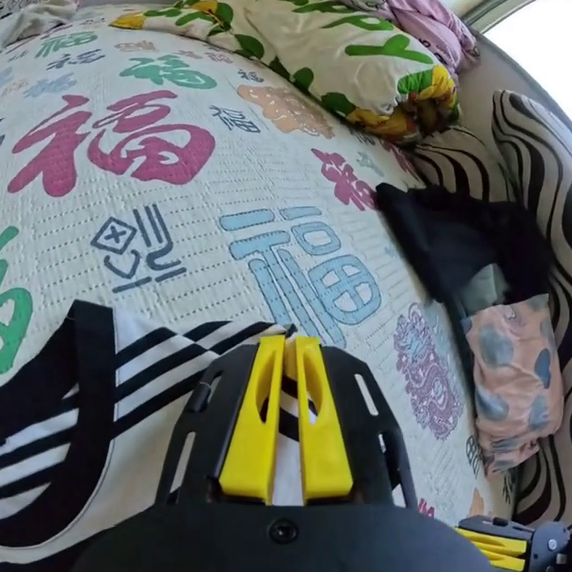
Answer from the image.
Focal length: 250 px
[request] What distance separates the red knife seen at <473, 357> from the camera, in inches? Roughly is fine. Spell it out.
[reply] No red knife visible
